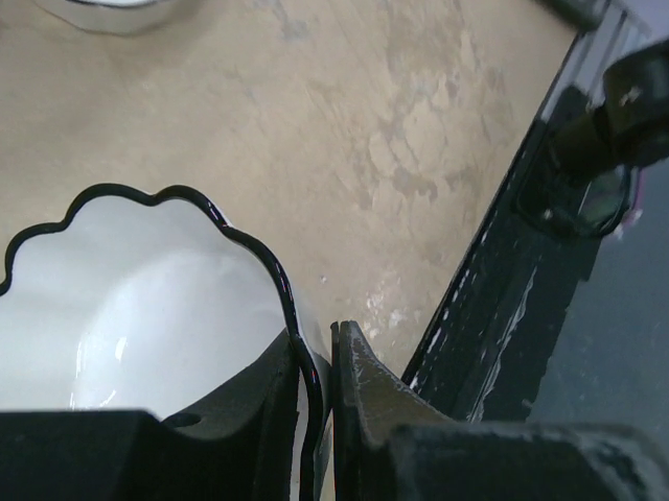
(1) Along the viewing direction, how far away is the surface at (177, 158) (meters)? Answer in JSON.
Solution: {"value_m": 0.339}
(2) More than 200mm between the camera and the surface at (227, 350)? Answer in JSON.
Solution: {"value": false}
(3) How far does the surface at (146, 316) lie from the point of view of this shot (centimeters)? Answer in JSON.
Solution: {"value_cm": 17.8}
